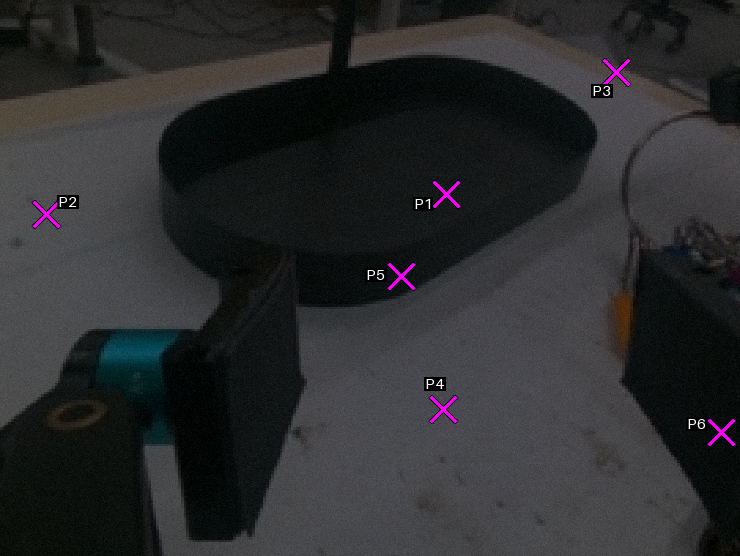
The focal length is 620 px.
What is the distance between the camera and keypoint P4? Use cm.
Roughly 23.8 centimetres.
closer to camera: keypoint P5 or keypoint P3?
Keypoint P5 is the nearer one.
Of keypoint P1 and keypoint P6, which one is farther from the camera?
Keypoint P1 is farther.
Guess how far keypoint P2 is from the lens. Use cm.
Close to 29.6 centimetres.
